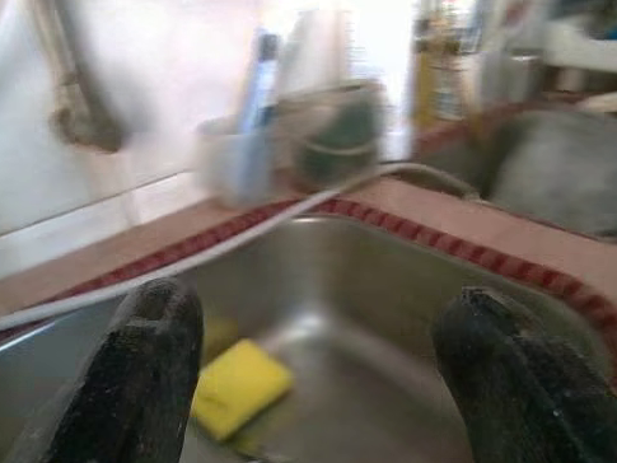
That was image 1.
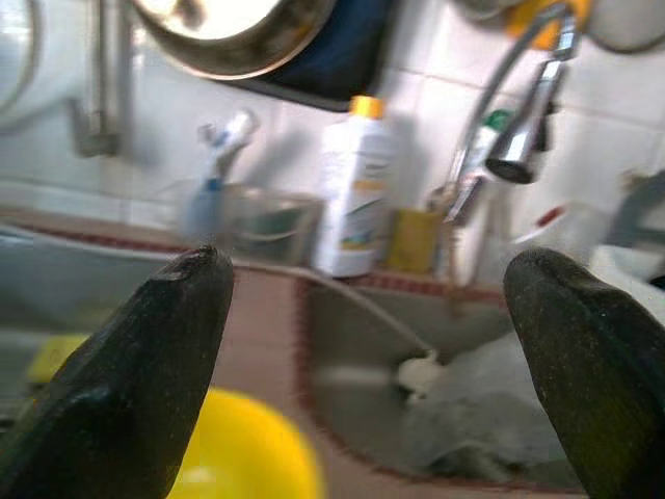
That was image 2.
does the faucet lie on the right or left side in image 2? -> right
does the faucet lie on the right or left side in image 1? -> left
